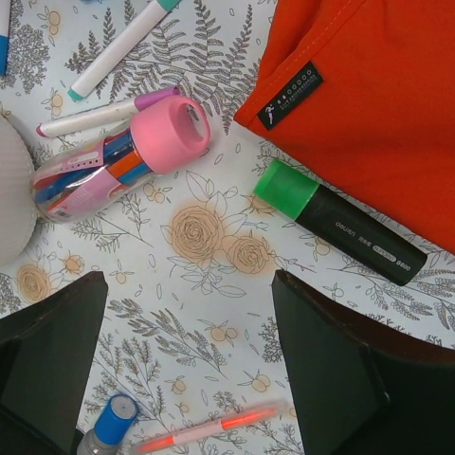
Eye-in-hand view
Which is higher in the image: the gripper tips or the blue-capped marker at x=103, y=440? the gripper tips
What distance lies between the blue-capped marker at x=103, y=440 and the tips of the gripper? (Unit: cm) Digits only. 23.1
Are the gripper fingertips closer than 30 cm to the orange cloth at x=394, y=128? yes
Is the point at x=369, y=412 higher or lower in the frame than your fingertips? lower
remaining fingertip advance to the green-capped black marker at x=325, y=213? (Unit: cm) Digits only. 6.7
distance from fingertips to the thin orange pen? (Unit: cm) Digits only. 17.8
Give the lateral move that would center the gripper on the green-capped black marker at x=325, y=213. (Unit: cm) 7.9 to the right
